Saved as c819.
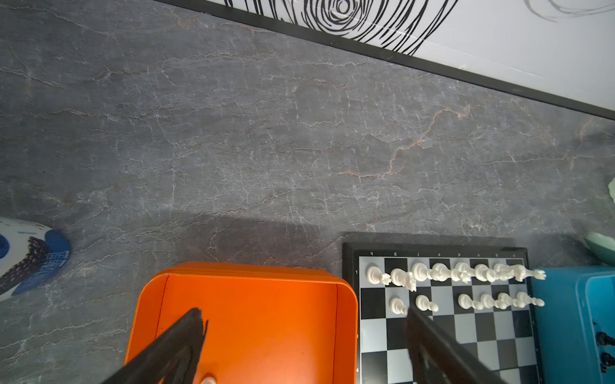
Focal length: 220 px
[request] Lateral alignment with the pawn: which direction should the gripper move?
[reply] right
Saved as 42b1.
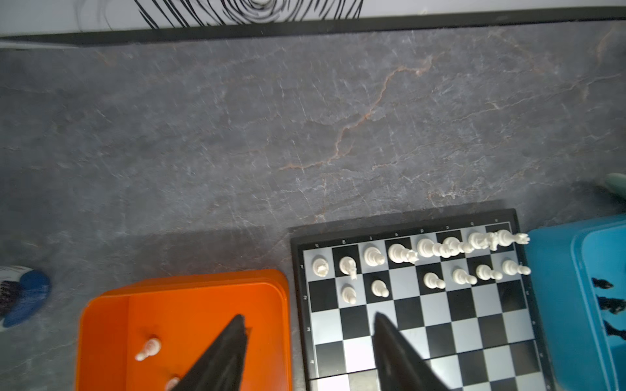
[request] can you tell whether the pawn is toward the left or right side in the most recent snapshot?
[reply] right
